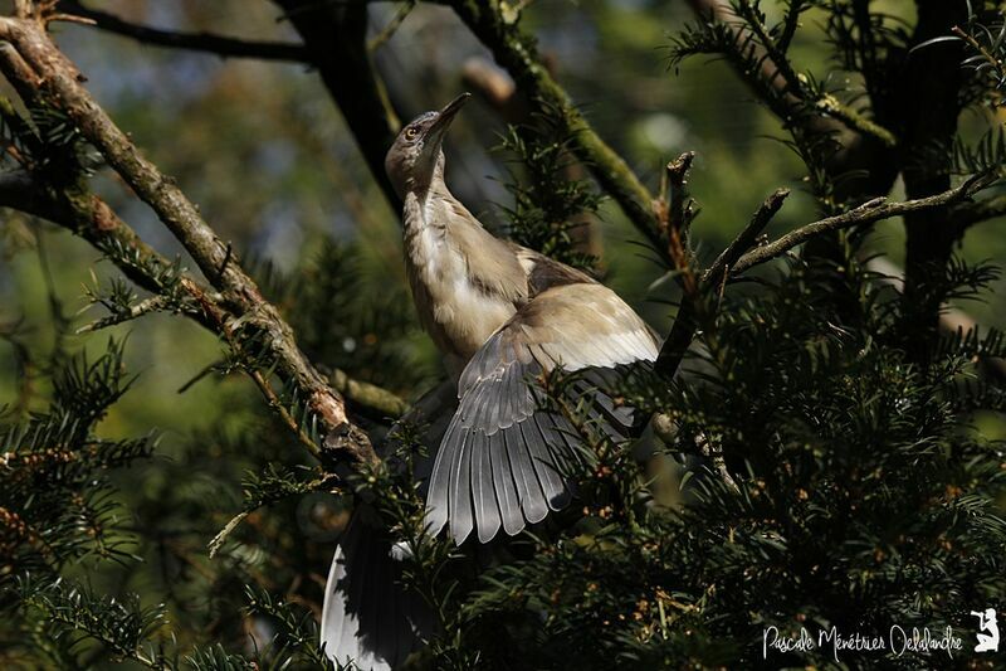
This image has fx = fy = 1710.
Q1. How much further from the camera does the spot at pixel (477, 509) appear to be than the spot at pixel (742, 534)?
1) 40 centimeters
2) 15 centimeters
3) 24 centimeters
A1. 2

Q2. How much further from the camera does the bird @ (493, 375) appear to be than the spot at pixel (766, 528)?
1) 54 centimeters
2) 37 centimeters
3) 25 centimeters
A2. 3

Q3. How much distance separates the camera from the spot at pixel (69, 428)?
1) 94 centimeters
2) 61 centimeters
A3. 1

